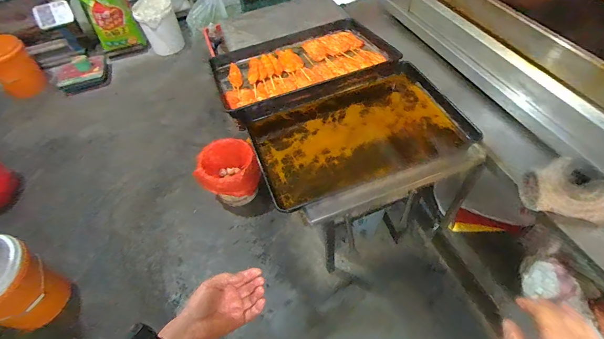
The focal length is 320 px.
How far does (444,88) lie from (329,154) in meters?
0.528

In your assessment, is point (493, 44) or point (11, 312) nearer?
point (493, 44)

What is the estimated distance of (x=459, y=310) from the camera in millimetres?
1261

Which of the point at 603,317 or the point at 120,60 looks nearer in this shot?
the point at 603,317

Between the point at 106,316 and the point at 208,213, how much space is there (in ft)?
2.032

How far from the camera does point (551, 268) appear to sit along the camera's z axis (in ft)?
3.507

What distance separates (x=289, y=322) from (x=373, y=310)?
359 millimetres

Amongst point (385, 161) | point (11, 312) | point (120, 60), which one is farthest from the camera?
point (120, 60)

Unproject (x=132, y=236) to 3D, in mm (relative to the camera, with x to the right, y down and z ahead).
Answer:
(-874, 345, 1662)

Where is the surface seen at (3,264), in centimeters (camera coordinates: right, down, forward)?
(-106.6, 33.9, 115.1)

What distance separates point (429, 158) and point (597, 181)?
386 mm

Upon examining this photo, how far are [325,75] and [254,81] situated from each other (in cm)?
24.9

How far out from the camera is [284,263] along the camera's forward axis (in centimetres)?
150.9

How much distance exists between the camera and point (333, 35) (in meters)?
1.296

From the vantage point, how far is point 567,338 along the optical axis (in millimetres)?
328

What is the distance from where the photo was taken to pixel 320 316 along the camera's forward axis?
1.316 metres

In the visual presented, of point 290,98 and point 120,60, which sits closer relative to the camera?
point 290,98

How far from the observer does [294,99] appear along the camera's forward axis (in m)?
1.021

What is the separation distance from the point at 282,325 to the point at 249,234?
442 millimetres

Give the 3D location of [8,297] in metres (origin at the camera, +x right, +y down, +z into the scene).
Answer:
(-1.105, 0.482, 1.214)

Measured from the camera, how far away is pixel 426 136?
0.950 m

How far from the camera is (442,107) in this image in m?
1.002

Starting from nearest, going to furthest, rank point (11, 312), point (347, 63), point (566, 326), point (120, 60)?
point (566, 326)
point (347, 63)
point (11, 312)
point (120, 60)
